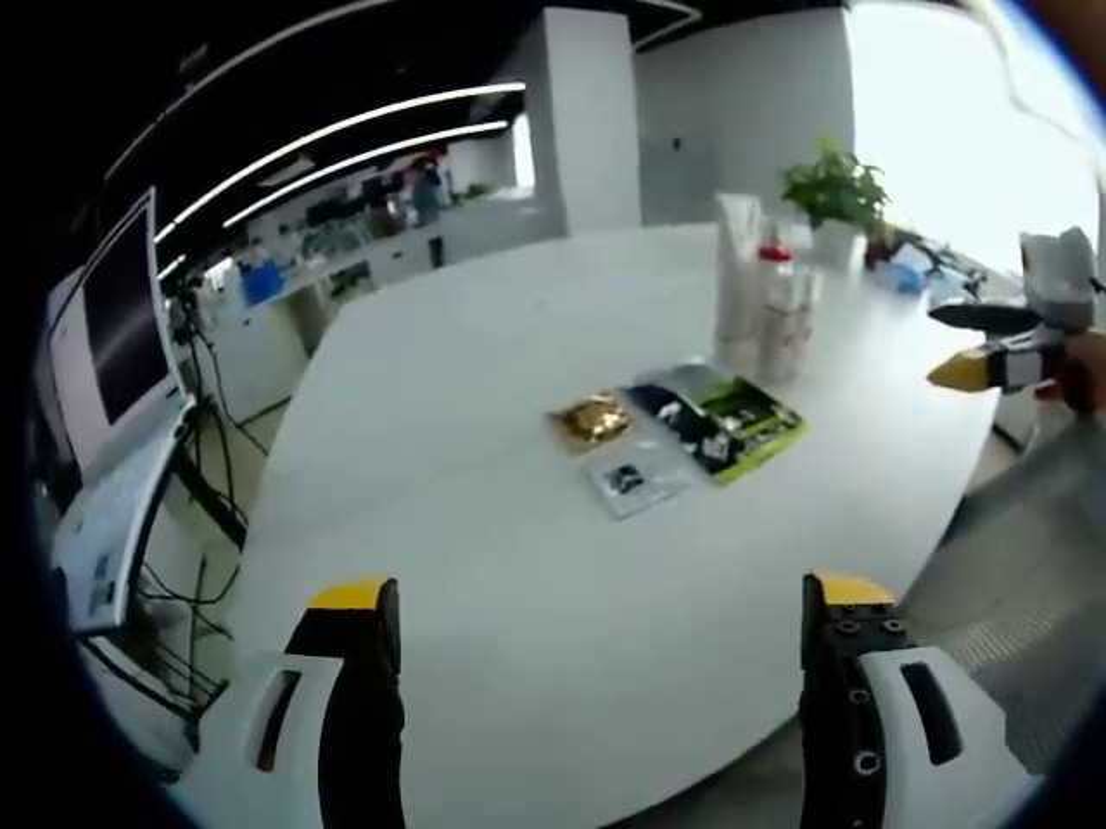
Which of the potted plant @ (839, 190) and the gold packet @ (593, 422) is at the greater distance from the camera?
The potted plant.
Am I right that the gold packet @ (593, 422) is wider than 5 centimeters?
Yes.
